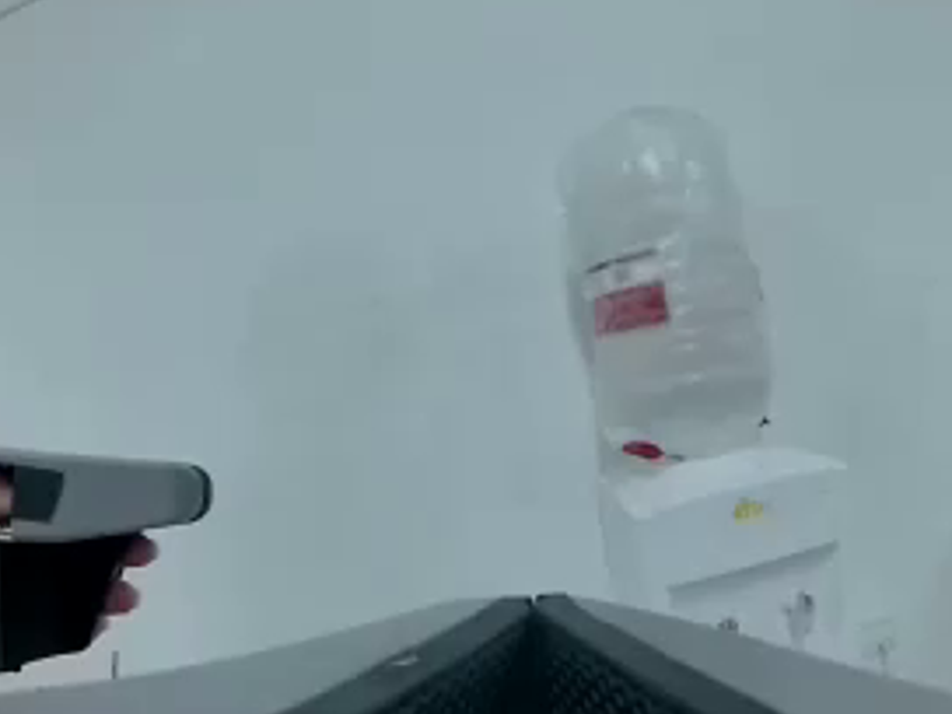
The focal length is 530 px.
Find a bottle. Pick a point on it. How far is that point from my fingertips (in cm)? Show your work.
Where the fingertips would meet: pixel (510, 579), depth ≈ 10.7 cm
Bottle: pixel (666, 302), depth ≈ 66.7 cm
Forward = object depth - fingertip depth = 66.7 - 10.7 = 56.0 cm
Right of the fingertips ≈ 16.6 cm
Down from the fingertips ≈ -8.9 cm
Distance = √(forward² + right² + down²) = √(56.0² + 16.6² + (-8.9)²) = 59.1 cm
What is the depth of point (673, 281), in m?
0.67
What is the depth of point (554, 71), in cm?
95.4
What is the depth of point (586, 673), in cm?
7.9
